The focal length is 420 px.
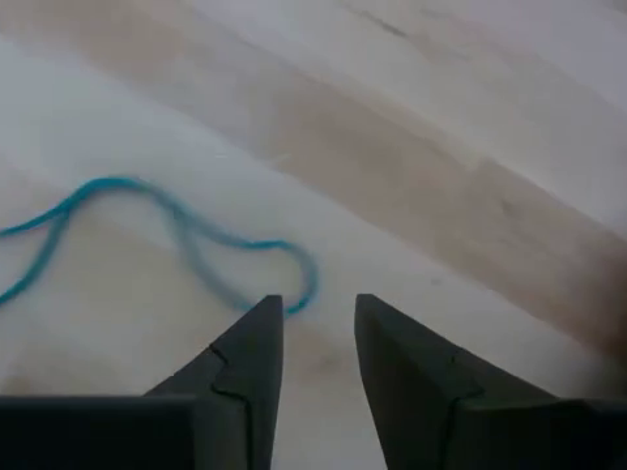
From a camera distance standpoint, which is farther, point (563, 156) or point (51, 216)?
point (563, 156)

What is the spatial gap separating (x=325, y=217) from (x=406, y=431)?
0.092 m

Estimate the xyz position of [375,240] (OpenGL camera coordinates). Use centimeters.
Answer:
(2.3, -0.2, -16.0)

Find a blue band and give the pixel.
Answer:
[116,183]

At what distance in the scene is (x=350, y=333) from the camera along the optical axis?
0.160 metres

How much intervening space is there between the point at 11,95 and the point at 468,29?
16.7cm

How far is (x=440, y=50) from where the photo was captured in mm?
162

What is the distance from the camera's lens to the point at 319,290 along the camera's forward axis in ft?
0.518

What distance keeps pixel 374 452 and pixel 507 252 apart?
92 mm

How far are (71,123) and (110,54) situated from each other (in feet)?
0.092

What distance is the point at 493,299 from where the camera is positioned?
0.168 m

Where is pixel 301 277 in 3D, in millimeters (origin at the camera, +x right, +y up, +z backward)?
(-5, -16, -157)

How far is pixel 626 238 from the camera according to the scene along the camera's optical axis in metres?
0.176

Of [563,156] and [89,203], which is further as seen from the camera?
[563,156]

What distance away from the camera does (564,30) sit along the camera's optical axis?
0.169 metres

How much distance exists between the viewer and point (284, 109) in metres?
0.154

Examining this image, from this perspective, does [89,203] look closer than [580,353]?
Yes

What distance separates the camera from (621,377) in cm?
17.7
